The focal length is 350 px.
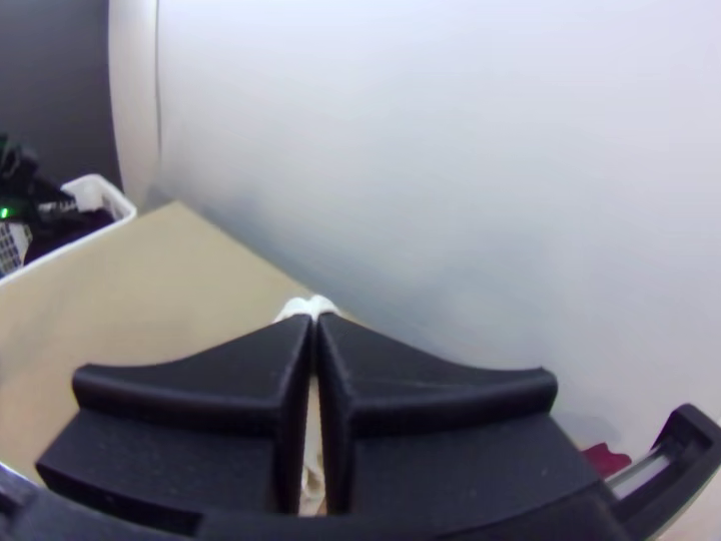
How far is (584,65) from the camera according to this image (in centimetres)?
34.2

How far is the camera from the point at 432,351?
754 millimetres

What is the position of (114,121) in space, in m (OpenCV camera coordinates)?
(-1.180, -0.698, 1.234)

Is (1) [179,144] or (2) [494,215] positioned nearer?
(2) [494,215]

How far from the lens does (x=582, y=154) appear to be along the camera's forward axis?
1.354ft

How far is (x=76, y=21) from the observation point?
0.795m

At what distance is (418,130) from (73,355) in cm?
71.5

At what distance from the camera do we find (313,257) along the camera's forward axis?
82.5 cm

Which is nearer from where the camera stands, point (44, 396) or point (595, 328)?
point (44, 396)

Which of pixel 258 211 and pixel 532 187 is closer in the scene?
pixel 532 187

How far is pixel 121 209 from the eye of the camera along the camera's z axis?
775mm

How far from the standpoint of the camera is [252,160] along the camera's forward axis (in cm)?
78.9

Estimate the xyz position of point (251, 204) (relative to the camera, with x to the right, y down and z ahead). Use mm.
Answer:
(-286, -171, 864)

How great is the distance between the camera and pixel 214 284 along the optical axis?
642 mm

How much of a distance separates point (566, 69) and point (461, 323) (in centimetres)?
50.2

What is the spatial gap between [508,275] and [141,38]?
1.351 m

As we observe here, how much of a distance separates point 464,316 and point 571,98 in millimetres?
445

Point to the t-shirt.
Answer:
(308, 306)
